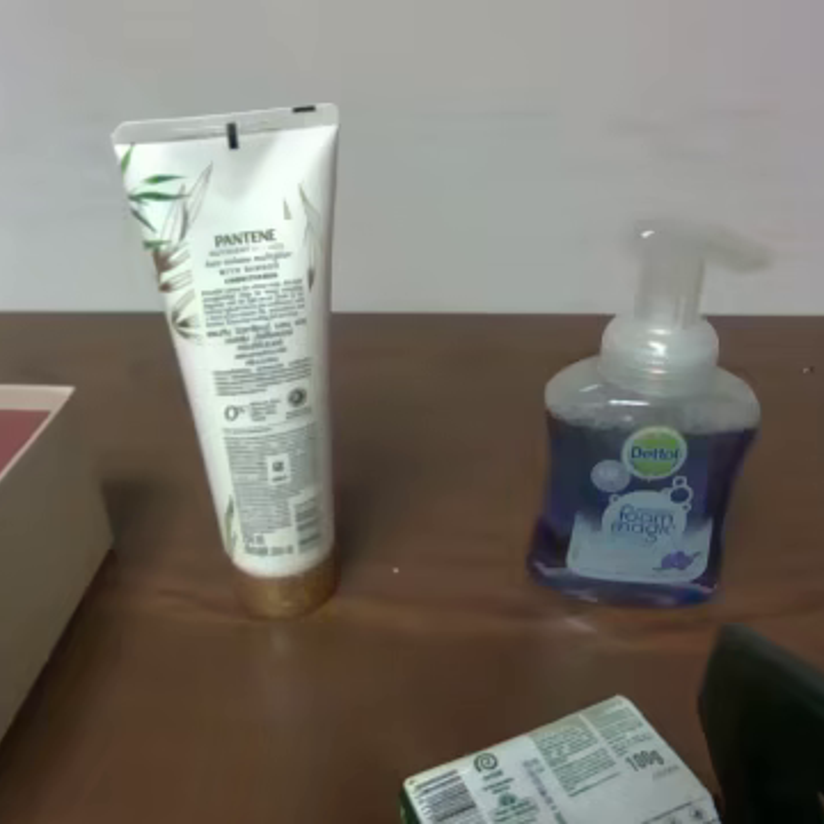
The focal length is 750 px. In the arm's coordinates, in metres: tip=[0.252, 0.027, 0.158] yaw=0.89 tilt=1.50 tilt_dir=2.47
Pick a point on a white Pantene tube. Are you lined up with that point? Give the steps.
White Pantene tube: pixel (252, 369)
Where the gripper would land if lowered straight down: below the image
Offset right in the image ≈ -0.036 m
Offset up in the image ≈ 0.179 m
Image right, in the arm's axes = (cos(yaw), sin(yaw)) = (cos(0.89), sin(0.89)) = (0.629, 0.777)
Image up, in the arm's axes = (-sin(yaw), cos(yaw)) = (-0.777, 0.629)
Move = offset right × image right + offset up × image up = -0.036 × (0.629, 0.777) + 0.179 × (-0.777, 0.629) = (-0.162, 0.085) m
Target = tip + move = (0.252, 0.027) + (-0.162, 0.085) = (0.090, 0.112) m
Distance to move = √((-0.162)² + 0.085²) = 0.183 m
Lined up (within 0.02 m)? 0.183 ≥ 0.02, so no
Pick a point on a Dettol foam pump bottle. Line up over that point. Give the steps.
Dettol foam pump bottle: pixel (644, 468)
Where the gripper would land if lowered straight down: below the image
Offset right in the image ≈ 0.110 m
Offset up in the image ≈ 0.176 m
Image right, in the arm's axes = (cos(yaw), sin(yaw)) = (cos(0.89), sin(0.89)) = (0.629, 0.777)
Image up, in the arm's axes = (-sin(yaw), cos(yaw)) = (-0.777, 0.629)
Move = offset right × image right + offset up × image up = 0.110 × (0.629, 0.777) + 0.176 × (-0.777, 0.629) = (-0.068, 0.196) m
Target = tip + move = (0.252, 0.027) + (-0.068, 0.196) = (0.184, 0.223) m
Distance to move = √((-0.068)² + 0.196²) = 0.207 m
Lined up to begin with (within 0.02 m)? 0.207 ≥ 0.02, so no
